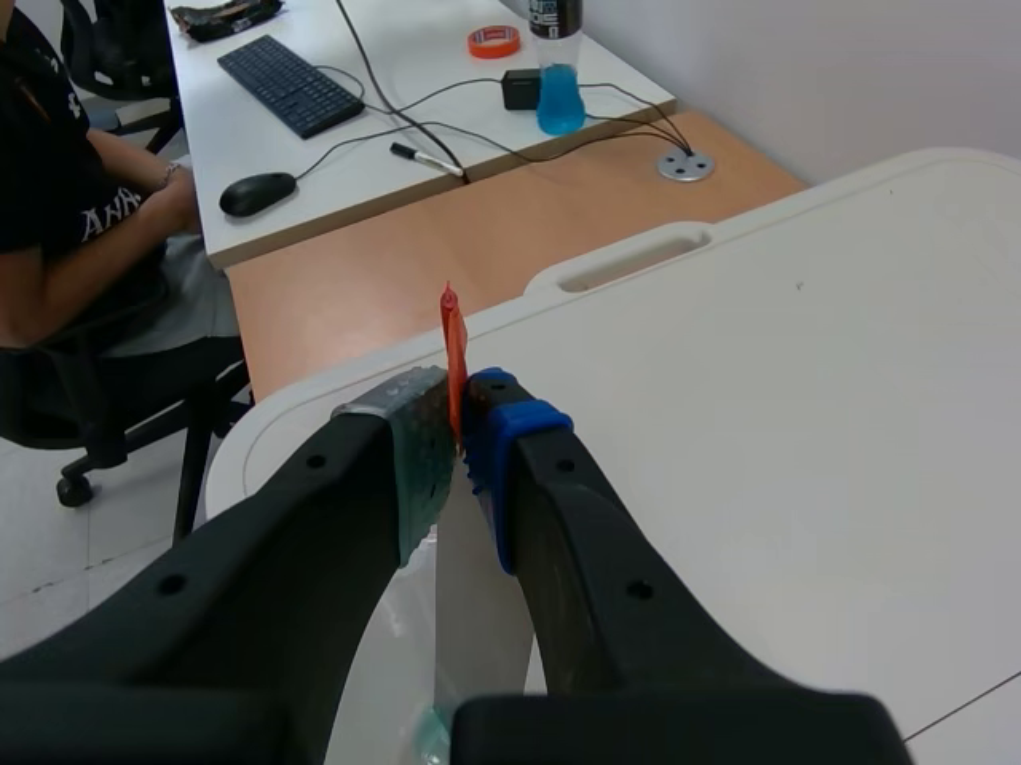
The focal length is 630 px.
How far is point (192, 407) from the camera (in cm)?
136.2
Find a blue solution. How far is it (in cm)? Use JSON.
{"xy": [562, 107], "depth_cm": 84.9}
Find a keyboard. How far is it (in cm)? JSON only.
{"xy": [292, 88], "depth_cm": 100.3}
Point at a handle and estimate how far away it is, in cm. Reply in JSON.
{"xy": [586, 271], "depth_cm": 39.3}
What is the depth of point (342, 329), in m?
0.677
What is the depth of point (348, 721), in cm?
23.7
